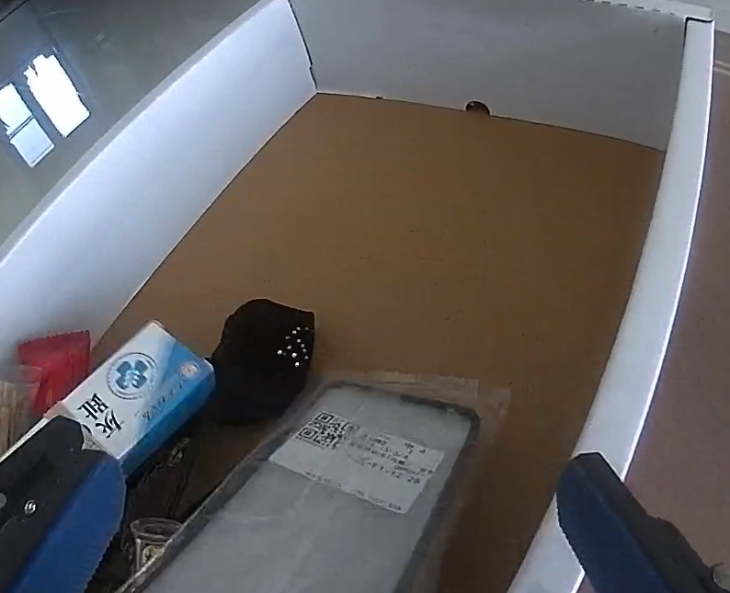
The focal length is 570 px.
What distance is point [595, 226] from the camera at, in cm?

28.7

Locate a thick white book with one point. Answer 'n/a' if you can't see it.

n/a

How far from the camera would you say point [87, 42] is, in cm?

243.4

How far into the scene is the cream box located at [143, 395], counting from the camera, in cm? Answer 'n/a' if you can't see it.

19.9

